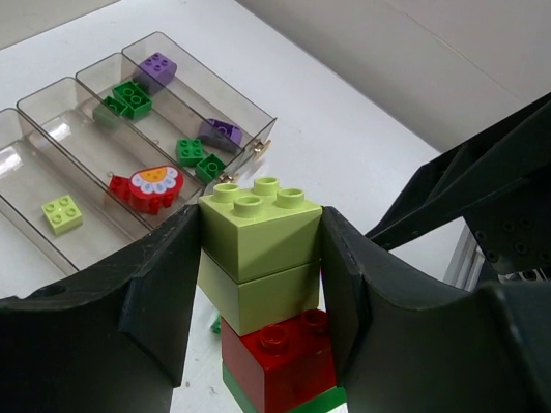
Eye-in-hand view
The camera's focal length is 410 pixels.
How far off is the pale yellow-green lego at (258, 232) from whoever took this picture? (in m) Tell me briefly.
Around 0.122m.
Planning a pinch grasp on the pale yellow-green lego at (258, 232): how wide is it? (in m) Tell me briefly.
Maybe 0.040m.
